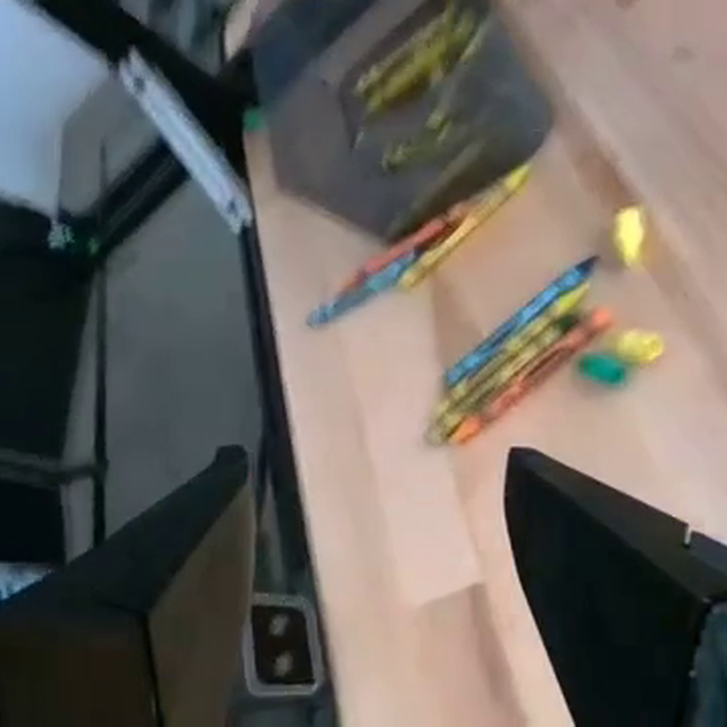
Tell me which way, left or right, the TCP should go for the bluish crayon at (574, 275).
Right.

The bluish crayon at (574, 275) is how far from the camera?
12.1 inches.

